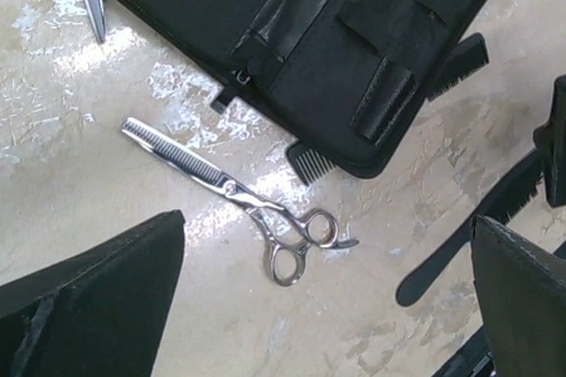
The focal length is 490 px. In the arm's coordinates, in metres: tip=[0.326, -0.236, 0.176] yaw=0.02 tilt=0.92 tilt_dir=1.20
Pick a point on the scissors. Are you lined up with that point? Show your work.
Scissors: at (199, 169)
Spot straight below the gripper: (213, 177)
Offset right in the image ≈ -0.008 m
Offset up in the image ≈ 0.004 m
Image right, in the arm's axes = (cos(yaw), sin(yaw)) = (cos(0.02), sin(0.02)) = (1.000, 0.020)
Image up, in the arm's axes = (-sin(yaw), cos(yaw)) = (-0.020, 1.000)
Move = offset right × image right + offset up × image up = -0.008 × (1.000, 0.020) + 0.004 × (-0.020, 1.000) = (-0.008, 0.004) m
New position = tip + move = (0.326, -0.236) + (-0.008, 0.004) = (0.318, -0.232) m
Length of the move = √((-0.008)² + 0.004²) = 0.009 m
Lined up (within 0.02 m)? 0.009 < 0.02, so yes
